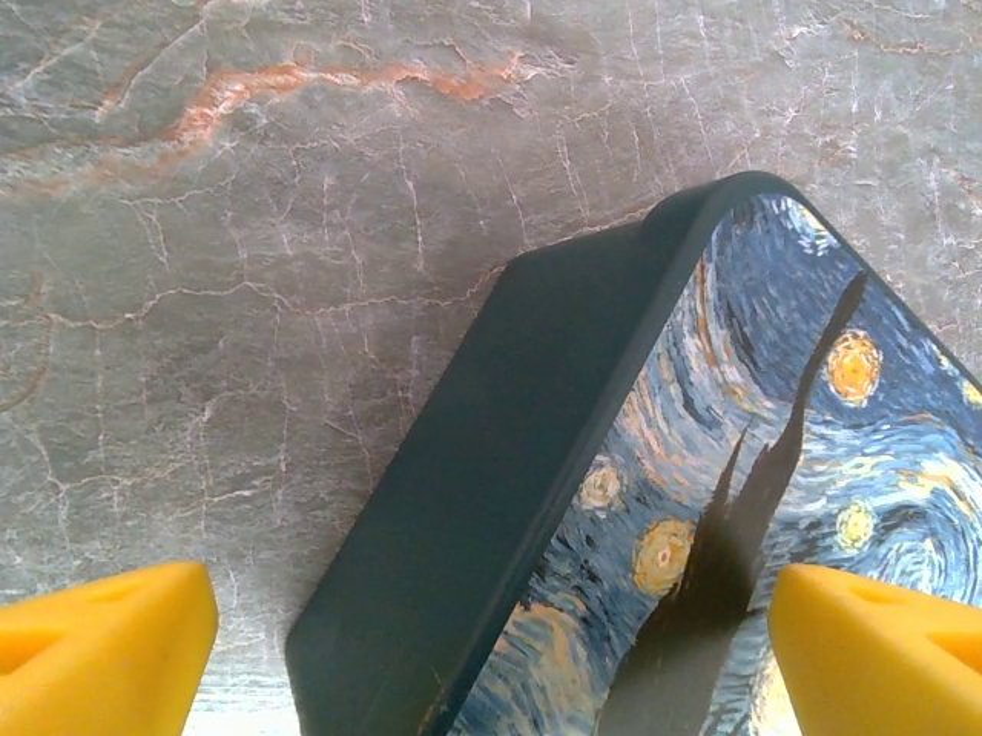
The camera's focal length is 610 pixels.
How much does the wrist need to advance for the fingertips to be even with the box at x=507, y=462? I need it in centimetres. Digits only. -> 1.0
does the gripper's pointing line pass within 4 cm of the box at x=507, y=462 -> yes
